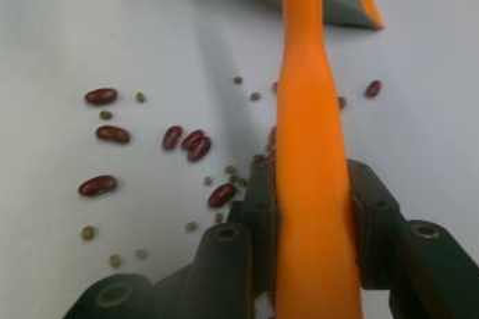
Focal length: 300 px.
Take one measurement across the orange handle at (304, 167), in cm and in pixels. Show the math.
Real size ≈ 2.0 cm
Endpoints: (276, 167), (346, 167)
Size in pixels = 346 − 276 = 70 px
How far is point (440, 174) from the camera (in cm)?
18.4
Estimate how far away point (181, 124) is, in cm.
16.9
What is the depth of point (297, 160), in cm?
8.7
